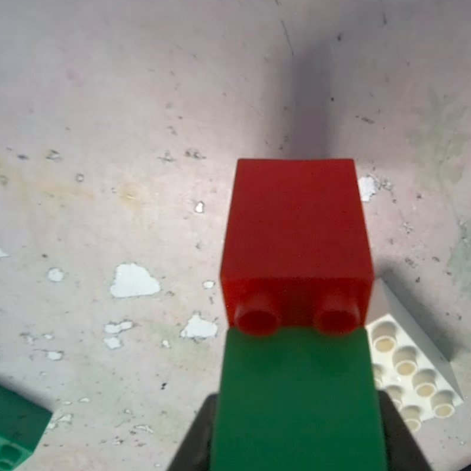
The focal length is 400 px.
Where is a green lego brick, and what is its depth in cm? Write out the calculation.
Position in the image: (300, 465)
Opposite edges: (214, 425), (381, 425)
Apparent size = 381 − 214 = 167 px
True size ≈ 3.0 cm
Depth = focal length × true size ÷ apparent size = 400 × 3.0 ÷ 167 = 7.2 cm
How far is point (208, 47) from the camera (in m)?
0.125
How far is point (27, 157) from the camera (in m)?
0.142
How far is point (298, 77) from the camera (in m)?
0.129
